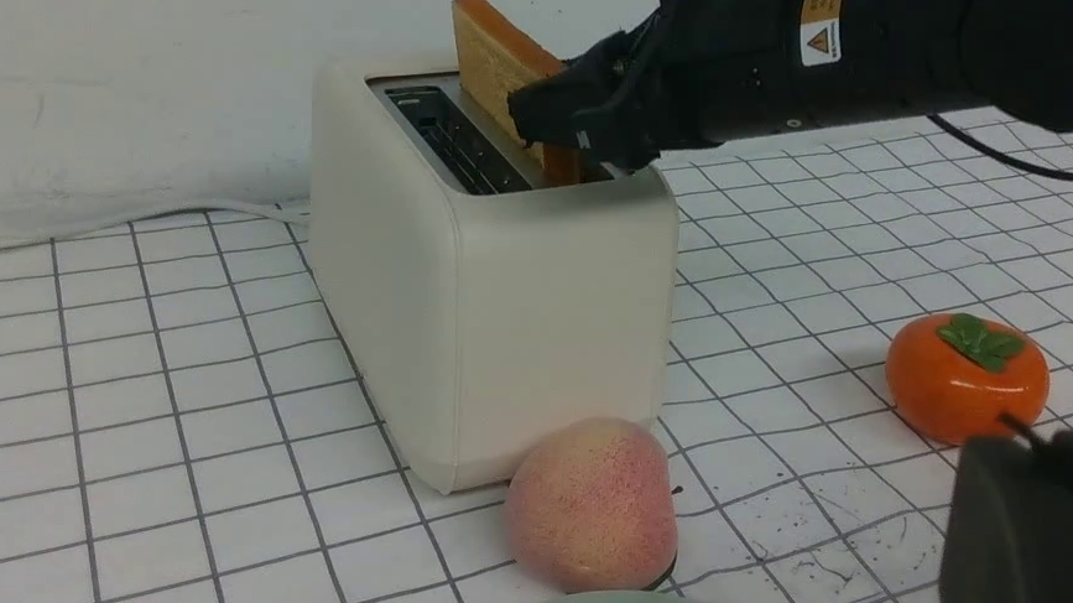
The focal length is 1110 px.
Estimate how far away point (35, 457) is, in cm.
54.6
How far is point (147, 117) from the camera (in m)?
0.750
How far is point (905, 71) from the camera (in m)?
0.384
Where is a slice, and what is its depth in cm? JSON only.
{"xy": [504, 61], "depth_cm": 53.1}
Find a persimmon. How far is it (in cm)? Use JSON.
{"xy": [965, 364], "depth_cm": 61.1}
